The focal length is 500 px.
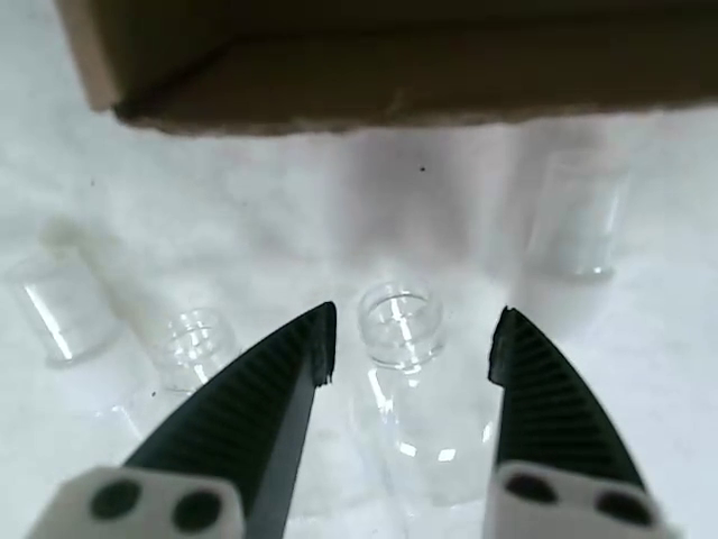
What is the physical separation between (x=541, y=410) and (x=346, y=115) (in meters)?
0.065

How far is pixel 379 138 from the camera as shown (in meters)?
0.124

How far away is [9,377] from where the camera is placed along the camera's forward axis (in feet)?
0.499

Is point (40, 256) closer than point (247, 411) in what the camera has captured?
No

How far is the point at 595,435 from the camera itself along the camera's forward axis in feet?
0.291

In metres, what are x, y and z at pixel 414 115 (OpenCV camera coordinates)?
(0.006, -0.021, 0.070)

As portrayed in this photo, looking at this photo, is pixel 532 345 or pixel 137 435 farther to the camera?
pixel 137 435

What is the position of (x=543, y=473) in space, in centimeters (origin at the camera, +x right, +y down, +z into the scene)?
(2.7, 3.1, 7.9)

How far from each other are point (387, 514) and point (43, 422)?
0.126m

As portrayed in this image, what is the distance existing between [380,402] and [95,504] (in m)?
0.106

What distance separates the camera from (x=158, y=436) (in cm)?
9.0

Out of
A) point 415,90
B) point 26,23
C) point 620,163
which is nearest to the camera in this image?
point 415,90

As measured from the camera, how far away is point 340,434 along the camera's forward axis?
0.572ft

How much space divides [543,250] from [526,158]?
0.028 metres

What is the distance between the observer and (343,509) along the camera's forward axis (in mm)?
195

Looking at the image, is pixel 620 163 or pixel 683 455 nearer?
pixel 620 163

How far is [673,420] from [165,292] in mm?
178

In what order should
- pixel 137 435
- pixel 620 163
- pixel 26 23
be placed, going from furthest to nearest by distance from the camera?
pixel 137 435
pixel 620 163
pixel 26 23

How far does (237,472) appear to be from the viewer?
3.29 inches

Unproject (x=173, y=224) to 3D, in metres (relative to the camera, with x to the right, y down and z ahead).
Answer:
(-0.051, -0.012, 0.132)

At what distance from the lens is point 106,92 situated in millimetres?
61

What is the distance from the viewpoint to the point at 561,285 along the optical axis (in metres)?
0.148

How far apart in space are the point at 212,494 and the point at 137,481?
1.1cm
